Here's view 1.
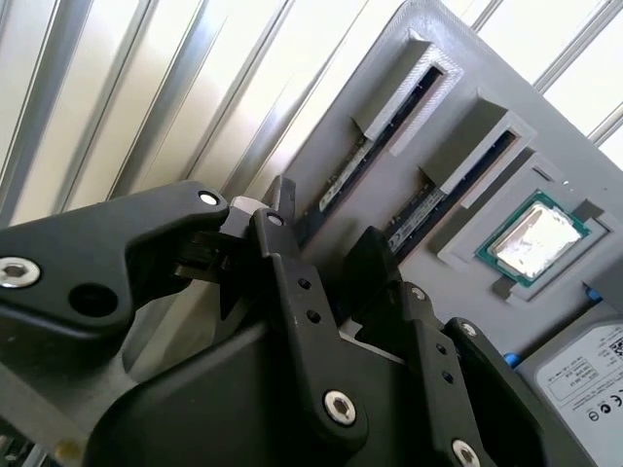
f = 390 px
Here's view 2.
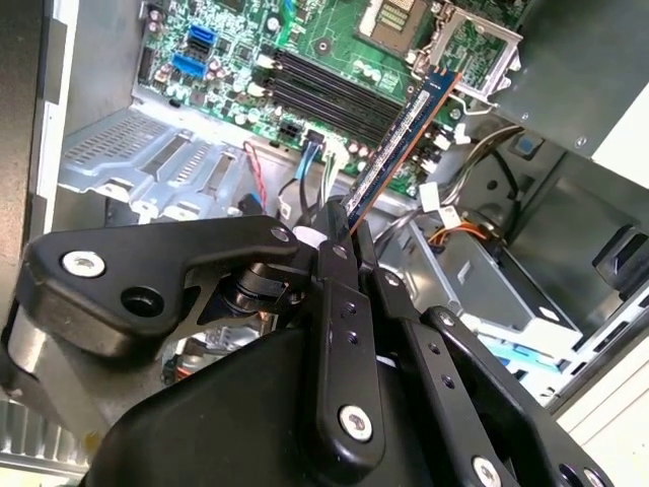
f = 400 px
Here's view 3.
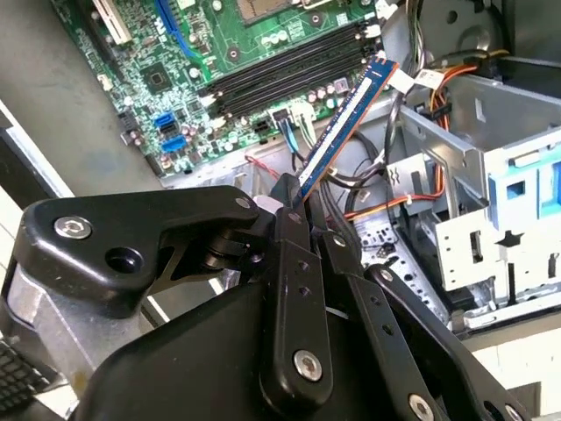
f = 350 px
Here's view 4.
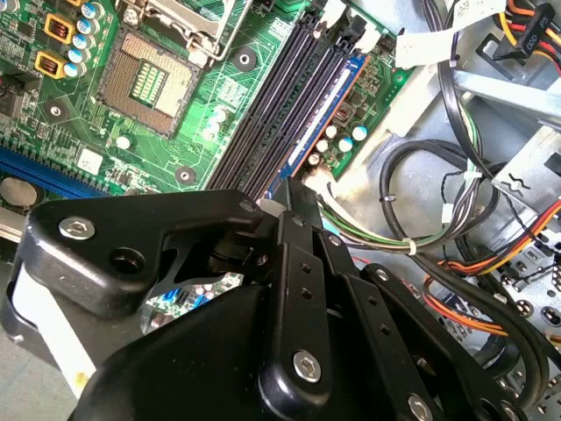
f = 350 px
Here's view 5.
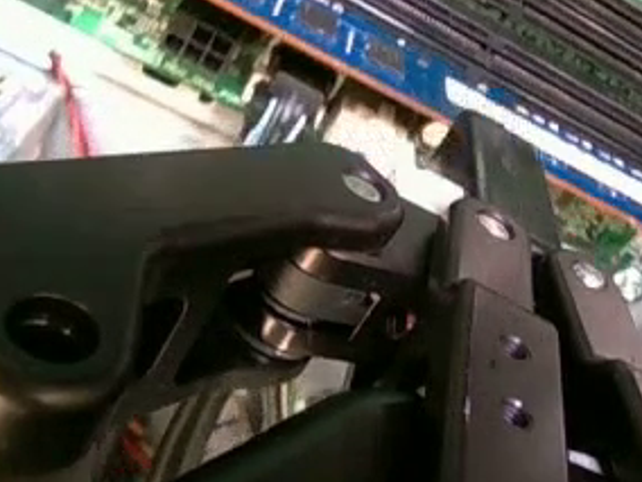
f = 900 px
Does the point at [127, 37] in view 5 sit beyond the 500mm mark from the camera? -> No.
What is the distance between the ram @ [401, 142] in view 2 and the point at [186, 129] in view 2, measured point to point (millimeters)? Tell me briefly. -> approx 236mm
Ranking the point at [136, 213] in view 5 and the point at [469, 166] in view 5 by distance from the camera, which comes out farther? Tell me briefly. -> The point at [469, 166] in view 5.
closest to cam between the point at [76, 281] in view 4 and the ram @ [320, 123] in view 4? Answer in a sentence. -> That's the point at [76, 281] in view 4.
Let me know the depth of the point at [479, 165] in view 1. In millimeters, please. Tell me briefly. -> Somewhere near 140mm.
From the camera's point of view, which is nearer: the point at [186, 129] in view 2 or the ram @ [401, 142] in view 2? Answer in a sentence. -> The ram @ [401, 142] in view 2 sits closer.
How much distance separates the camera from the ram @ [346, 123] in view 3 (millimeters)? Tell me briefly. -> Close to 142mm.
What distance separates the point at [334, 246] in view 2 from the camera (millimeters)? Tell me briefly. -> Estimated at 128mm.
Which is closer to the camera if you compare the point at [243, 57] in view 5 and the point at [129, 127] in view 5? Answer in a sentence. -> The point at [243, 57] in view 5 is closer.
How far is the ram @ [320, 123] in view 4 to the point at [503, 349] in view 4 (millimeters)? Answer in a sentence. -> My estimate is 186mm.
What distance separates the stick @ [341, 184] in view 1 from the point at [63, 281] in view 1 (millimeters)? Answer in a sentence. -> I get 104mm.
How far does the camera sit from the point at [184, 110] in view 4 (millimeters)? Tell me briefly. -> 190mm.
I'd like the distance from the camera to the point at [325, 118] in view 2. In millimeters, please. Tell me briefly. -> Approximately 316mm.
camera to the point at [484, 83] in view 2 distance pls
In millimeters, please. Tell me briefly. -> 299mm or so.
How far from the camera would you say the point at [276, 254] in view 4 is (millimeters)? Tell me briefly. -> Approximately 97mm.
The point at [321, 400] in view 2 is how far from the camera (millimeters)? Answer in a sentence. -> The point at [321, 400] in view 2 sits about 64mm away.
